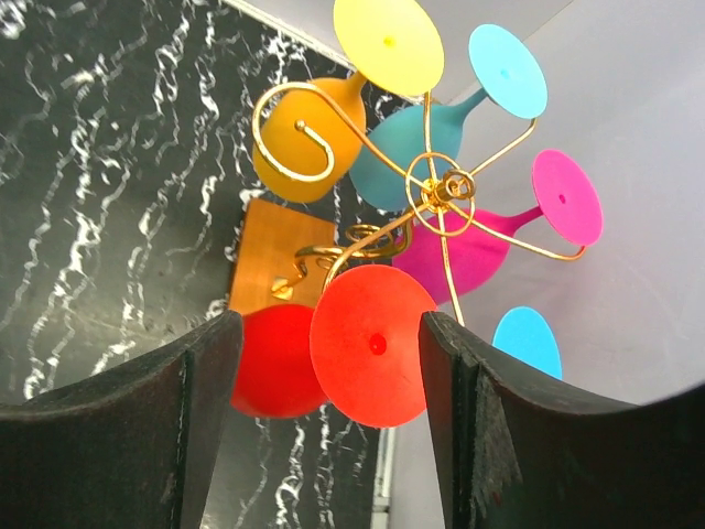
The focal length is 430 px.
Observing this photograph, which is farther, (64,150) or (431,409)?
(64,150)

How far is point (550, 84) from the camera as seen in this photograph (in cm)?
55.8

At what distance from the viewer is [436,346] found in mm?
120

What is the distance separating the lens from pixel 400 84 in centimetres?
24.7

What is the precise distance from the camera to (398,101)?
74.3 cm

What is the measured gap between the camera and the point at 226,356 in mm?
125

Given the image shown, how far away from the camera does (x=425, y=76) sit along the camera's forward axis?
25.8 cm

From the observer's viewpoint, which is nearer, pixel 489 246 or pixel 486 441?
pixel 486 441

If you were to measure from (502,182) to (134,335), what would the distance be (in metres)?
0.480

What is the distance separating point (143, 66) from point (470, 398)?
591mm

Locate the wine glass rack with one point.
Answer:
(271, 248)

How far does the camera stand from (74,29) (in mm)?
499

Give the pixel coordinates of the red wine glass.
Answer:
(372, 344)

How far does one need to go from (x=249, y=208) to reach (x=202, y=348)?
0.448m

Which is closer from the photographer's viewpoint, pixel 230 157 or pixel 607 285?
pixel 607 285

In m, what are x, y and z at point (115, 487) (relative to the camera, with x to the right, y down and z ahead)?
(-0.036, 0.033, 0.065)

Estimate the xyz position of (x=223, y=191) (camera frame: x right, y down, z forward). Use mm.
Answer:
(-163, -97, 542)

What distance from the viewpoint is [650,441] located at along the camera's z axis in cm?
4.3

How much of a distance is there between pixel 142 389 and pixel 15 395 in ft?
1.399
